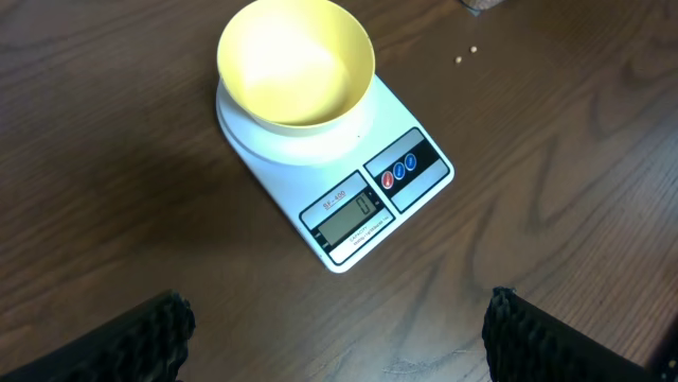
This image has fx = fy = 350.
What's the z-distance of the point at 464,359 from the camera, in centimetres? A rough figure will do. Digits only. 29
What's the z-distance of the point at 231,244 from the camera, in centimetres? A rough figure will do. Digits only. 29
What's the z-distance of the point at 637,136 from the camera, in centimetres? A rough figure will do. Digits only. 38
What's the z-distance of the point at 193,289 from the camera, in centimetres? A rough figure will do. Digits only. 28
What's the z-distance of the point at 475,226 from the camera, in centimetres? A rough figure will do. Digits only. 33
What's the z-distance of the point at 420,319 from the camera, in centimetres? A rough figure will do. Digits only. 29
